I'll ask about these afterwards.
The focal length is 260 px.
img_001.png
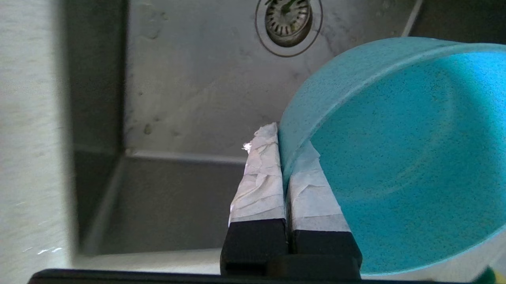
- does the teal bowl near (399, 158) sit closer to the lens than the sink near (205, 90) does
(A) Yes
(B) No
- (A)
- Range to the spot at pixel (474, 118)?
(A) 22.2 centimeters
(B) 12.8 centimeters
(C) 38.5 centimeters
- (B)
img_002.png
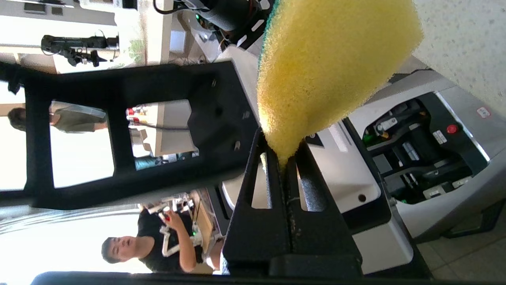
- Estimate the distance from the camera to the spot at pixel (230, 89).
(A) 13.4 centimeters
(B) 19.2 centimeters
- (B)
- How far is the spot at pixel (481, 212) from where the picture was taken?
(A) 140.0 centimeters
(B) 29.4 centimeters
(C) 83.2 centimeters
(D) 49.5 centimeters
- (C)
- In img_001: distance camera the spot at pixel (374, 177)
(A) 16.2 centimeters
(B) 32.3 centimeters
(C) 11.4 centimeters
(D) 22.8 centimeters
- (A)
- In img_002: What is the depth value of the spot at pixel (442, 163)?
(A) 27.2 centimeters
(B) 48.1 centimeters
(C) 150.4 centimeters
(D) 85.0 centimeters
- (D)
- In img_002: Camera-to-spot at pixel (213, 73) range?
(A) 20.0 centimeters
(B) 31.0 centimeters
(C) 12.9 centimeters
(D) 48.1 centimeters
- (A)
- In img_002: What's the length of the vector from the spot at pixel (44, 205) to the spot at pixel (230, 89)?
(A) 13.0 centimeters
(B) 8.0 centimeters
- (A)
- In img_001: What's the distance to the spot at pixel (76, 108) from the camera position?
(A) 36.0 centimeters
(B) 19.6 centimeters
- (B)
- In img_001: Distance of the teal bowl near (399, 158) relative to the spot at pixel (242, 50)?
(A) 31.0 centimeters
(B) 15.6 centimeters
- (A)
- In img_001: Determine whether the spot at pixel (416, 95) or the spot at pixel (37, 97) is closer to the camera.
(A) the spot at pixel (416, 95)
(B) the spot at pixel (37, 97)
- (A)
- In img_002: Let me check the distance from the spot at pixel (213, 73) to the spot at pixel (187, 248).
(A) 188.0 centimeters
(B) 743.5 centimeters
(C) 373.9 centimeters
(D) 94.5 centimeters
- (A)
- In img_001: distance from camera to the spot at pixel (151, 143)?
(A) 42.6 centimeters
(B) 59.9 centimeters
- (A)
